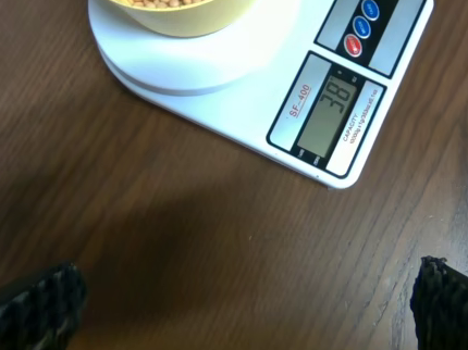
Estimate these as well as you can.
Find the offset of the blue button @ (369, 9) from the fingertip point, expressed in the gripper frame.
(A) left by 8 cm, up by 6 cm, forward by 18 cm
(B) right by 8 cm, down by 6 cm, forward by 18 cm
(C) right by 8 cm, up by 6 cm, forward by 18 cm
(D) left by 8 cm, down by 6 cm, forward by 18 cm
C
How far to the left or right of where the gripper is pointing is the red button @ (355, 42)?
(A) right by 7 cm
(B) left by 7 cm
A
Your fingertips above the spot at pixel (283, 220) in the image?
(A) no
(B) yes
A
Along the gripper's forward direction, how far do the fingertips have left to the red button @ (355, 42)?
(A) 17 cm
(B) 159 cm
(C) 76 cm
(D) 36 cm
A
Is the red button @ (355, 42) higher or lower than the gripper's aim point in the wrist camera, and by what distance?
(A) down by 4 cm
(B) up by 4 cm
B
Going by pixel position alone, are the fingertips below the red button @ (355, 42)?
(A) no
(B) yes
B
